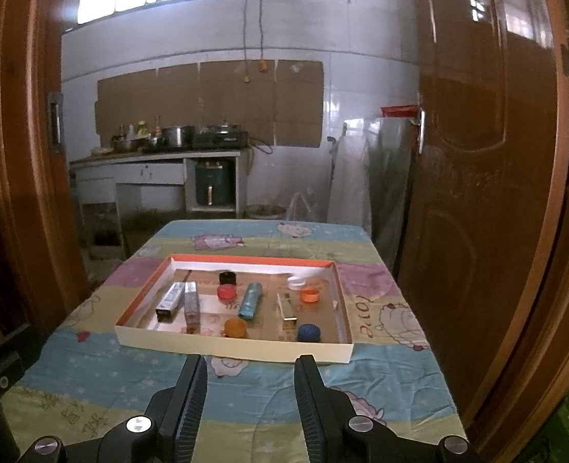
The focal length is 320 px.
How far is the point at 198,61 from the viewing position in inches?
82.61

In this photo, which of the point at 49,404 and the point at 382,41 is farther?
the point at 382,41

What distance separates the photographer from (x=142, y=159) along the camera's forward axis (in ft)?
5.897

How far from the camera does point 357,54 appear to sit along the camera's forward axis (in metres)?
2.070

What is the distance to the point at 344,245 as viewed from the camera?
72.5 cm

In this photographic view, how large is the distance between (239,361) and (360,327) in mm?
181

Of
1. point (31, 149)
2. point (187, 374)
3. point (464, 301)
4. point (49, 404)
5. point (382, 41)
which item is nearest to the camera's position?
point (187, 374)

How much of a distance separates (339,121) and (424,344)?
82.19 inches

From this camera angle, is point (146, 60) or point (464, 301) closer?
point (464, 301)

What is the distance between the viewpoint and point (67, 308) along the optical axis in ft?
1.357

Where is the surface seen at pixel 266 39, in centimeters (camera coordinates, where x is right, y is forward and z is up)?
(-9.5, 204.7, 142.8)

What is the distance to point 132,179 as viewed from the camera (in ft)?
6.116

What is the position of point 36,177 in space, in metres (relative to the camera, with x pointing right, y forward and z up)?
(-0.338, 0.342, 0.092)

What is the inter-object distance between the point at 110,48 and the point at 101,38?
15.1cm

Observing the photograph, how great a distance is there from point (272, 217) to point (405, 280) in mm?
1074

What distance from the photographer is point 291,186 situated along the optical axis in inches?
93.09

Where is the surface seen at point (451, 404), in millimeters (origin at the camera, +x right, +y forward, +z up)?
(200, 291, -187)

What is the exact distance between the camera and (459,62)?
746 millimetres

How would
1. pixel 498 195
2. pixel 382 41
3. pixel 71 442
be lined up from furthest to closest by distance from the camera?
pixel 382 41 → pixel 498 195 → pixel 71 442

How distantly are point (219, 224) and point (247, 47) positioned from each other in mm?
1829

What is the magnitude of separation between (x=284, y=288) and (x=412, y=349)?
0.745 ft

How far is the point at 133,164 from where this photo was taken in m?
1.818

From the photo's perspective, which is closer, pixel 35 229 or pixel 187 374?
pixel 187 374
